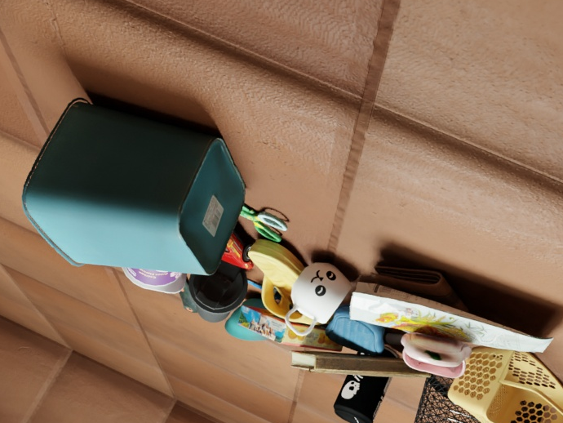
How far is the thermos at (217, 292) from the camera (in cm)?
142.4
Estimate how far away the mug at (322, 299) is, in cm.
116.2
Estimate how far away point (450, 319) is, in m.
1.02
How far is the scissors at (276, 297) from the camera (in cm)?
140.1
